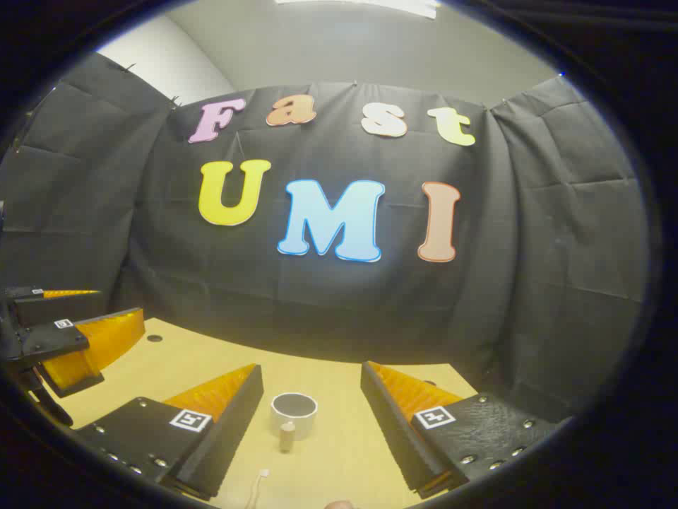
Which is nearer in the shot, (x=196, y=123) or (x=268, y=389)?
(x=268, y=389)

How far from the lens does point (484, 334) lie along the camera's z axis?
694 millimetres

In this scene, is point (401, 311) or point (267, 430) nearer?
point (267, 430)

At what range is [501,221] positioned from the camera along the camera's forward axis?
0.713 m

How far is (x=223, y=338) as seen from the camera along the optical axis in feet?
2.468

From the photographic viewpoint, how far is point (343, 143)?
80.5 centimetres

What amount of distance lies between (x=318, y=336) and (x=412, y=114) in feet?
3.655

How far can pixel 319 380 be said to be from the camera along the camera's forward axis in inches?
19.91

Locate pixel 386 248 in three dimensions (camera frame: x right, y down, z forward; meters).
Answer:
(0.160, -0.023, 0.748)

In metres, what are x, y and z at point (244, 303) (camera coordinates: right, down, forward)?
(-0.347, 0.206, 0.766)

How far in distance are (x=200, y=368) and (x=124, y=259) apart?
0.755 m

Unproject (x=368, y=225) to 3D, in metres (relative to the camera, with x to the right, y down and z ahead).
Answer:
(0.100, -0.109, 0.757)

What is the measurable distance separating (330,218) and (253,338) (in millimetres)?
576

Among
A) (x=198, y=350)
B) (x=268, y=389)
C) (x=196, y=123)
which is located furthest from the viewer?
(x=196, y=123)

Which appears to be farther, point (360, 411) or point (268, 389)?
point (268, 389)

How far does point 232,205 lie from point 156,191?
1.489 feet

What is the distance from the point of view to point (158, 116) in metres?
0.720

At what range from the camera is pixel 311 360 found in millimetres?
608

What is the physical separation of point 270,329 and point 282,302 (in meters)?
0.127

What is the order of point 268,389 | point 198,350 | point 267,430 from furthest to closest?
point 198,350, point 268,389, point 267,430

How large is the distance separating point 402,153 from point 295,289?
70.9cm

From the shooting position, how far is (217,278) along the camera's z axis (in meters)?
0.780

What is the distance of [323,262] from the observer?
0.767 metres
